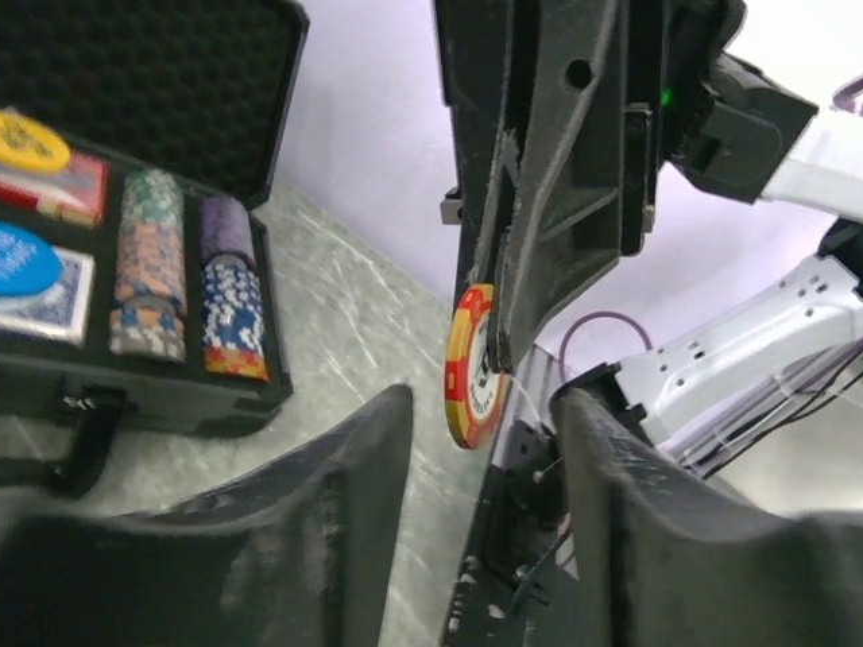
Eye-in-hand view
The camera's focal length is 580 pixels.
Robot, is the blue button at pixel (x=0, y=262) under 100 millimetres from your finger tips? No
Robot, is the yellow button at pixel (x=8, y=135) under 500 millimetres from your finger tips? Yes
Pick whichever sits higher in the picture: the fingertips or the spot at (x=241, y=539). The fingertips
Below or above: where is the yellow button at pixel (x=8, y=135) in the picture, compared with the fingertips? Above
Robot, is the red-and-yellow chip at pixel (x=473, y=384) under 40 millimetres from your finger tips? Yes
